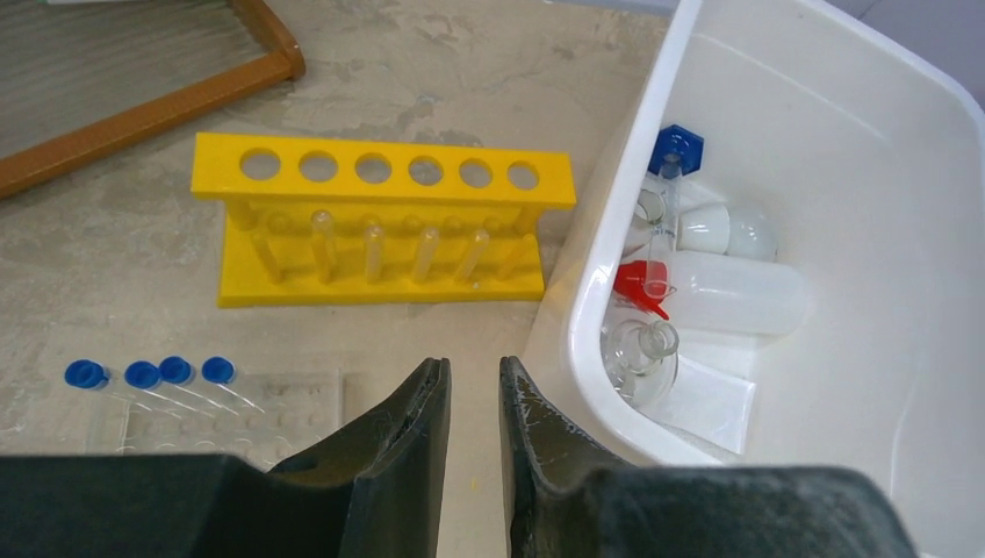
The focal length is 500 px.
Hey, are your fingertips off to the right of the blue lid at (87, 377)?
yes

Holding the camera still, in which sideways direction must the white bin at (842, 130) be moved to be centred in the image?
left

The white bin at (842, 130) is the goal: which vertical direction on screen gets the blue lid at (87, 377) there?
up

If the robot picked up the white bin at (842, 130) and set it down at the blue lid at (87, 377), would the object move farther from the camera or closer to the camera?
closer

